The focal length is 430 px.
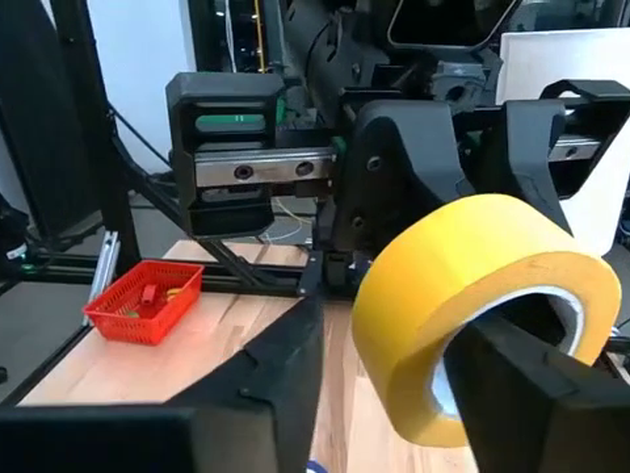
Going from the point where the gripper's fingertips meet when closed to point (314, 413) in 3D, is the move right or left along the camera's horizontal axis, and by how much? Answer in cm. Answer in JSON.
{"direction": "left", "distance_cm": 1.9}

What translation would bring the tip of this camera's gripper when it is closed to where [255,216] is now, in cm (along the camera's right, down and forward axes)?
(-4.0, -2.6, 5.0)

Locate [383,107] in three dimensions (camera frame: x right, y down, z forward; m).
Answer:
(0.021, -0.038, 0.125)

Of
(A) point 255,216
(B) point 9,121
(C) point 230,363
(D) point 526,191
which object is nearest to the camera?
(C) point 230,363

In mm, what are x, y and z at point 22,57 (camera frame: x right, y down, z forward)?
(-1750, -1077, 2663)

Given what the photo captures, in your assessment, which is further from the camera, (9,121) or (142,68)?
(142,68)

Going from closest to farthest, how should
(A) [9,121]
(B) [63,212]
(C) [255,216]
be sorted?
1. (C) [255,216]
2. (A) [9,121]
3. (B) [63,212]

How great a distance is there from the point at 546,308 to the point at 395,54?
11.2cm

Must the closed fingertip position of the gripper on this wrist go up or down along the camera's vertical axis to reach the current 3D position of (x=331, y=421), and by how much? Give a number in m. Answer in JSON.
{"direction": "down", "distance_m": 0.198}

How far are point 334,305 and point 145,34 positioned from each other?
3338 mm

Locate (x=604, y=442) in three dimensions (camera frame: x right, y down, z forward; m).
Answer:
(0.033, 0.024, 0.046)

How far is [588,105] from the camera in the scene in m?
0.162

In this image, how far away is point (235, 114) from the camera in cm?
12.9

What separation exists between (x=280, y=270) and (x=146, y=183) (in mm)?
265

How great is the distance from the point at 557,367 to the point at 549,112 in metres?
0.110

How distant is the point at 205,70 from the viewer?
3711 mm

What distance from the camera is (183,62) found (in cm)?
355.3

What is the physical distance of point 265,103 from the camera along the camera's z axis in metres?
0.129

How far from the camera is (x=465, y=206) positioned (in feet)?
0.320

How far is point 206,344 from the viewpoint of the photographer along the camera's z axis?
2.072 feet

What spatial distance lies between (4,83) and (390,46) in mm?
3097

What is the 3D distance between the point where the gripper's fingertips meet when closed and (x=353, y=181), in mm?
46

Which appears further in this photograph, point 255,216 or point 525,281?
point 255,216

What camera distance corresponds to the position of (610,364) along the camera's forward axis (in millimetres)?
534

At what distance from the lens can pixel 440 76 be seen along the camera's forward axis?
15.7cm

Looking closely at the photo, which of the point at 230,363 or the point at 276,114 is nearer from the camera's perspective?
the point at 230,363
